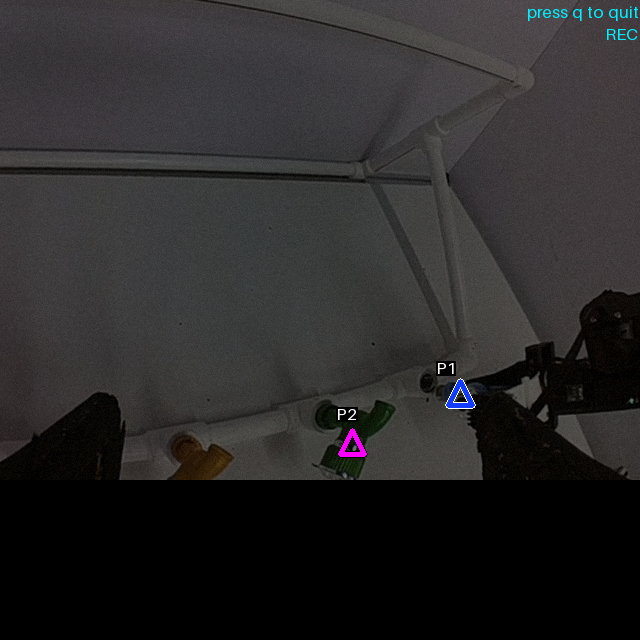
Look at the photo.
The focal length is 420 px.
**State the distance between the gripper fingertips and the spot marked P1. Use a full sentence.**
The separation between the fingertips and the spot marked P1 measures 35.2 cm.

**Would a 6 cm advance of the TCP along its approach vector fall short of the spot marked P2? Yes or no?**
yes

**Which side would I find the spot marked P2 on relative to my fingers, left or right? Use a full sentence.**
To grasp the spot marked P2, the jaws have to slide right.

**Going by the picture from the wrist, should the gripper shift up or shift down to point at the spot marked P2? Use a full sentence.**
Going by the hand-eye camera, the hand must shift toward the spot marked P2 down.

